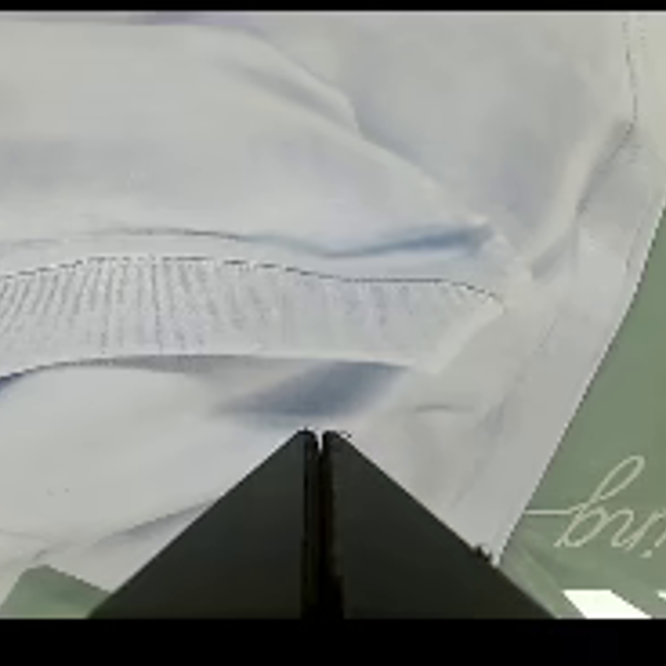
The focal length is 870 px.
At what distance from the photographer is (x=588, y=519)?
1.044 feet

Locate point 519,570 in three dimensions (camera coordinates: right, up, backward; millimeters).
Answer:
(68, -87, -318)

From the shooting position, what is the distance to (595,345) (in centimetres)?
28.8

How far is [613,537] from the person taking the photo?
1.059 feet

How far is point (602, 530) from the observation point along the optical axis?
1.053ft

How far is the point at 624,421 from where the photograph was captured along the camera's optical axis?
1.022 ft

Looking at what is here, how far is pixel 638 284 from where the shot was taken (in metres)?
0.30

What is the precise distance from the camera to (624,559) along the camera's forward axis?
0.33 meters

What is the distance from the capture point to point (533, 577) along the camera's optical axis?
12.61 inches

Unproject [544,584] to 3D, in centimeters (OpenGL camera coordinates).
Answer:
(7.8, -9.3, -32.2)

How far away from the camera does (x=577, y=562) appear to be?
12.67 inches

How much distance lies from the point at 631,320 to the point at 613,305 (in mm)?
19

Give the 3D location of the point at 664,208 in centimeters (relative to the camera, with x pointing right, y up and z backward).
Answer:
(11.1, 4.2, -29.2)

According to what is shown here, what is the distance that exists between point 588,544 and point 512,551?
2.9 centimetres
